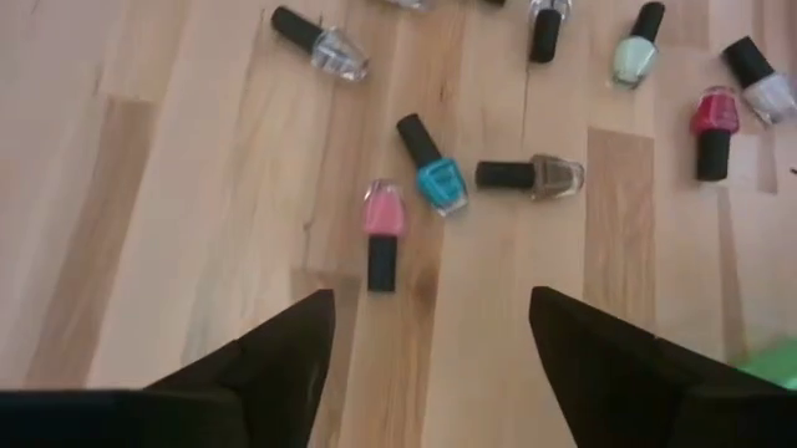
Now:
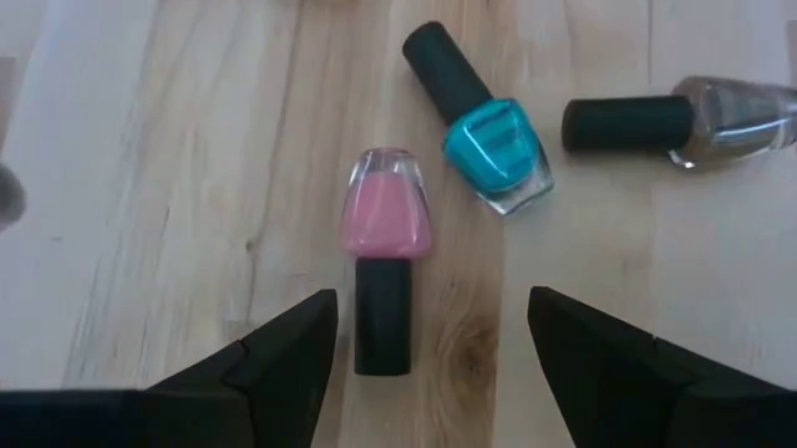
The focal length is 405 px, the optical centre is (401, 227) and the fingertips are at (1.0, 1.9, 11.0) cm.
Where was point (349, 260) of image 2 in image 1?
[365, 236]
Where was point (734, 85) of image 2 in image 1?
[554, 161]
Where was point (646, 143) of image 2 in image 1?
[514, 185]
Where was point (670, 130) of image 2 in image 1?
[524, 180]
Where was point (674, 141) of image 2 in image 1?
[526, 186]
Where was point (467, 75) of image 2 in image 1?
[430, 144]
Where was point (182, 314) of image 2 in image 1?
[266, 264]
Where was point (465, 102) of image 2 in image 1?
[427, 158]
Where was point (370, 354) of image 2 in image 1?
[375, 281]
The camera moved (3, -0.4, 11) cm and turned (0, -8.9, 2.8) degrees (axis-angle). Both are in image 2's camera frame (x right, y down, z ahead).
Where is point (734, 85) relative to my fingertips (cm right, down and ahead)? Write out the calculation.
Same point in image 1: (554, 161)
Lens distortion: small
Corrected for the turn = (554, 161) rotated by (0, 8.9, -2.8) degrees = (627, 146)
Shift in x = 627 - 734 = -107 px
Pixels from centre = 627 - 401 = 226 px
Depth = (focal length * move right - pixels from centre * move ahead) / shift = (405 * 3 - 226 * 11) / (-107) = (1215 - 2486) / (-107) = -1271 / (-107) = 11.9 cm
Right of the camera ≈ 9.9 cm
Down from the camera ≈ -4.3 cm
Offset = (right, down, depth) - fingertips = (9.9, -4.3, 11.9) - (1.0, 1.9, 11.0) = (8.9, -6.2, 0.9) cm
Is that point where the fingertips would close? no
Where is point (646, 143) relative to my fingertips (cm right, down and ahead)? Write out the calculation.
Same point in image 1: (514, 185)
Lens distortion: small
Corrected for the turn = (514, 185) rotated by (0, 8.9, -2.8) degrees = (583, 175)
Shift in x = 583 - 646 = -63 px
Pixels from centre = 583 - 401 = 182 px
Depth = (focal length * move right - pixels from centre * move ahead) / shift = (405 * 3 - 182 * 11) / (-63) = (1215 - 2002) / (-63) = -787 / (-63) = 12.5 cm
Right of the camera = (x - centre x) * depth / focal length = (646 - 401) * 12.5 / 405 = 7.6 cm
Down from the camera = (y - centre y) * depth / focal length = (143 - 227) * 12.5 / 405 = -2.6 cm
Offset = (right, down, depth) - fingertips = (7.6, -2.6, 12.5) - (1.0, 1.9, 11.0) = (6.6, -4.5, 1.5) cm
Is that point where the fingertips would close? no
